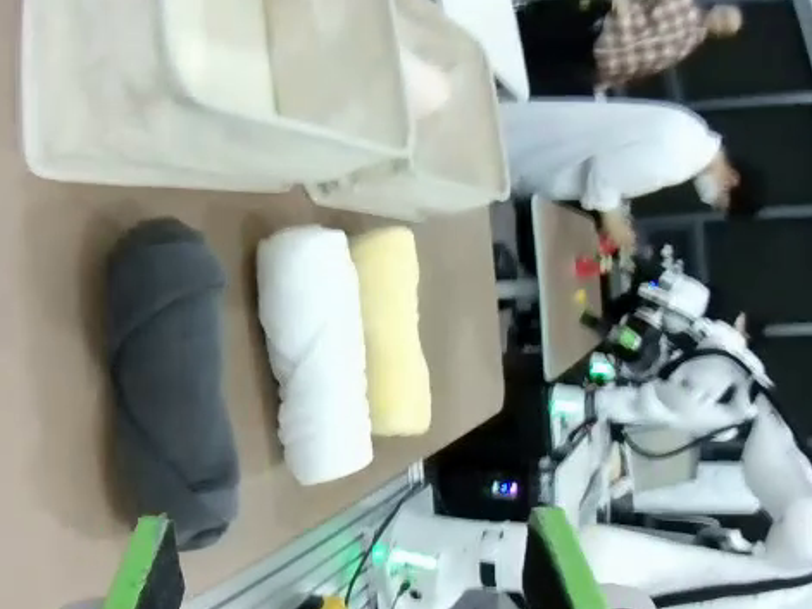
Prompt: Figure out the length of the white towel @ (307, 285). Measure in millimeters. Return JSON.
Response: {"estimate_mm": 209}

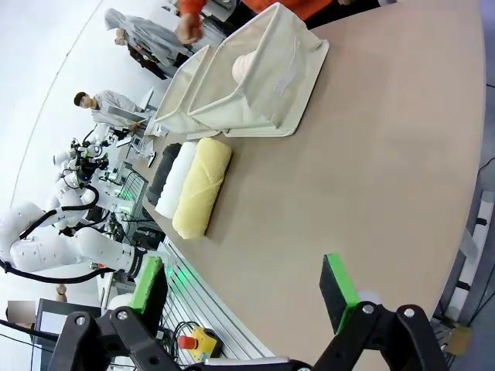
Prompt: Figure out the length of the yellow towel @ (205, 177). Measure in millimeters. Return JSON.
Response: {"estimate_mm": 223}

